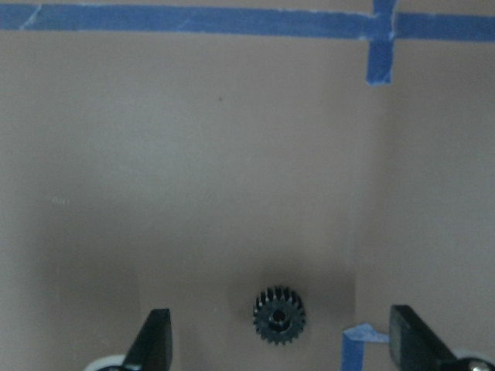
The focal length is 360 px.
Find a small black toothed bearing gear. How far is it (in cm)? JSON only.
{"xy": [279, 313], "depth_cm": 15.1}
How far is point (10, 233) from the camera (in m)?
0.154
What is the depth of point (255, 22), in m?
0.141
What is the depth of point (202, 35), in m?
0.142
